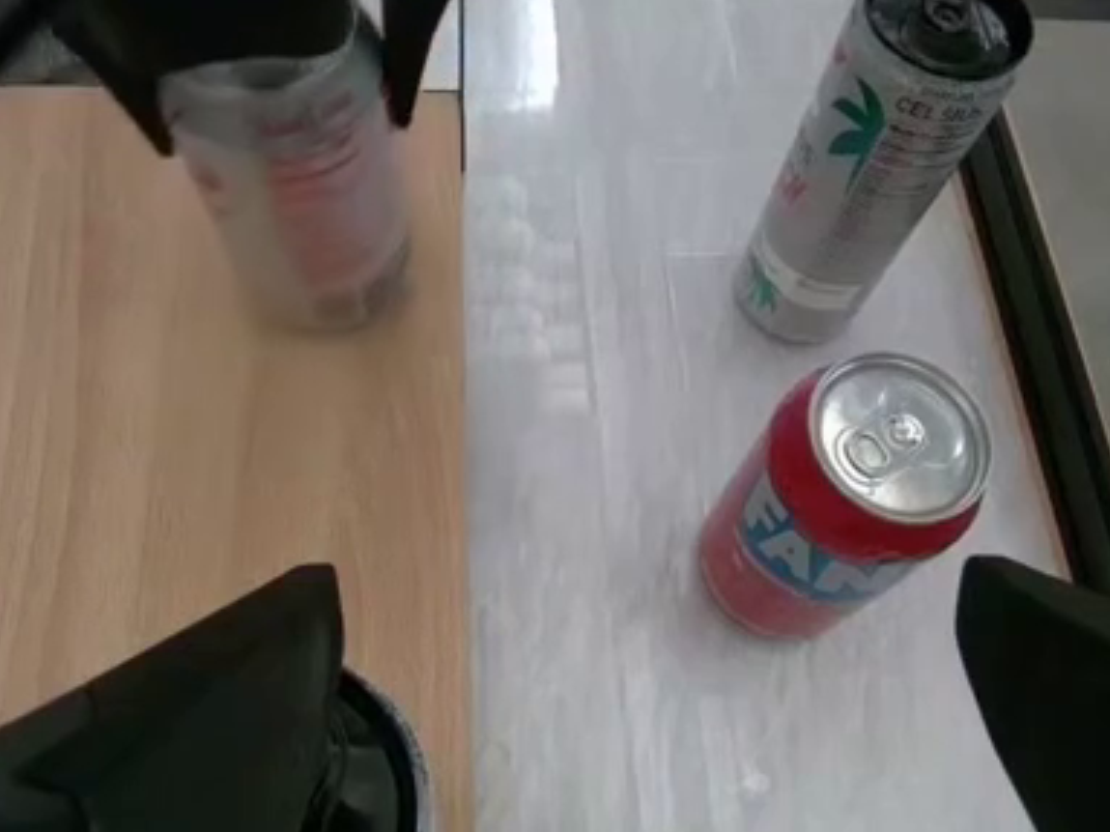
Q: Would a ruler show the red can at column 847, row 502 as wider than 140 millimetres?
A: no
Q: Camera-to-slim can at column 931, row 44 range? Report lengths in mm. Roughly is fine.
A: 291 millimetres
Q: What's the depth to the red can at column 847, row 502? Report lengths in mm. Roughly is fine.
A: 262 millimetres
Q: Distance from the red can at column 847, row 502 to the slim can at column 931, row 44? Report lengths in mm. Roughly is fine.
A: 148 millimetres
